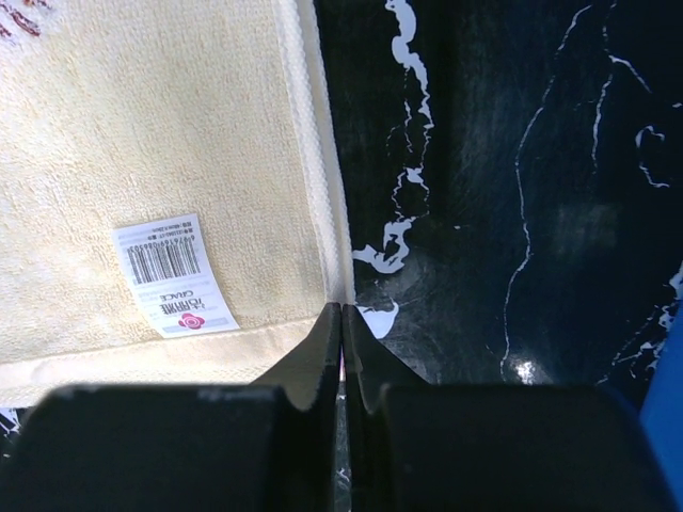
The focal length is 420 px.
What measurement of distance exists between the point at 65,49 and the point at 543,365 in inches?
7.63

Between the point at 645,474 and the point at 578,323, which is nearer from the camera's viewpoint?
the point at 645,474

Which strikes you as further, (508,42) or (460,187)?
(460,187)

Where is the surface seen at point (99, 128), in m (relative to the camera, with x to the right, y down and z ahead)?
(-0.068, -0.037, 0.115)

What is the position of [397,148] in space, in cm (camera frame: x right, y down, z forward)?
(1.6, -3.6, 13.3)

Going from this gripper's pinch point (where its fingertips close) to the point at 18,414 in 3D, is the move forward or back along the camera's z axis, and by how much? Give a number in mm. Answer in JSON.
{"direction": "forward", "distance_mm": 38}

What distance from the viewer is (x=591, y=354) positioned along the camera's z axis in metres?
0.169

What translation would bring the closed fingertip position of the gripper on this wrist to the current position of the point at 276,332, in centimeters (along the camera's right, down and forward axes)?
(-2.3, 0.7, 0.4)

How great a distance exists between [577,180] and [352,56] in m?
0.083

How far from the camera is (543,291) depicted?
0.156 meters

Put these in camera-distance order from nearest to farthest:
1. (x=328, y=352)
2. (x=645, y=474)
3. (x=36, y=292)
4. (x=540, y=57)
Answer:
(x=645, y=474), (x=328, y=352), (x=540, y=57), (x=36, y=292)

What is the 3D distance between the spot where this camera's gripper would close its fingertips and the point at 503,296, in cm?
6.2

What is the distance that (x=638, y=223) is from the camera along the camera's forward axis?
0.142 metres

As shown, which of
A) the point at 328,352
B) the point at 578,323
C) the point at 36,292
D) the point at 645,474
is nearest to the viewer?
the point at 645,474

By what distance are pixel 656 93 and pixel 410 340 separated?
0.115 m

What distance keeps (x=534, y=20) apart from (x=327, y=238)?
0.087m

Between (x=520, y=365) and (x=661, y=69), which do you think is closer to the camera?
(x=661, y=69)

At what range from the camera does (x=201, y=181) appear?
12.5 centimetres

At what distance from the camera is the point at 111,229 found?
0.130 m

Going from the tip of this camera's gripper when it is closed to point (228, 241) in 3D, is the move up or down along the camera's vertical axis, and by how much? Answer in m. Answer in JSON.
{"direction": "up", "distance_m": 0.026}

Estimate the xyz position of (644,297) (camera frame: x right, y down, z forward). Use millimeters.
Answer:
(113, 14, 156)

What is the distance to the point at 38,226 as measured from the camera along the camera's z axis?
0.128 m

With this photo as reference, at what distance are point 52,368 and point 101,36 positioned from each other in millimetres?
121

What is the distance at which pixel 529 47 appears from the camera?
0.118 meters

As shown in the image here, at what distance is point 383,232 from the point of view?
0.146 meters

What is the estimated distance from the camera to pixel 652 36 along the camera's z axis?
116 millimetres

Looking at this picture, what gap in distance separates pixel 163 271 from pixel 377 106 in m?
0.087
